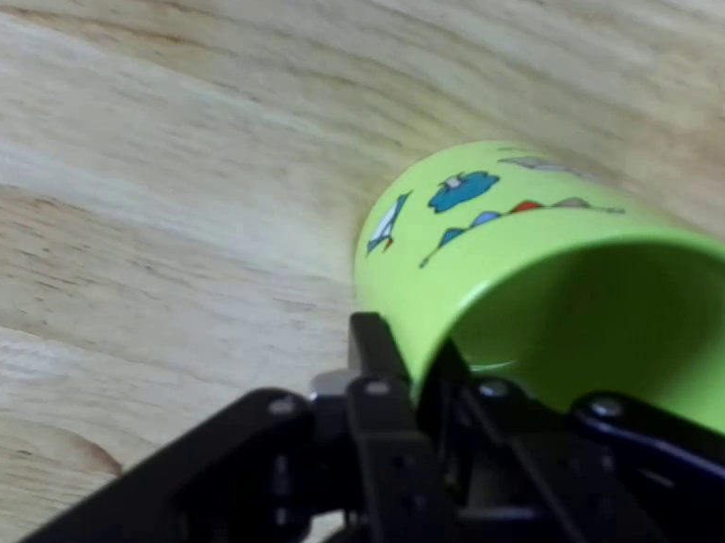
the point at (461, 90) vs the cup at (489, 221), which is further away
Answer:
The point at (461, 90) sits farther back.
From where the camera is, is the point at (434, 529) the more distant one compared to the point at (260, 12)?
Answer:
No.
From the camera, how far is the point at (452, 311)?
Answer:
It's 14.0 cm away.
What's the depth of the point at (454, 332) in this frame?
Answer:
The camera is 23.3 cm from the point at (454, 332).
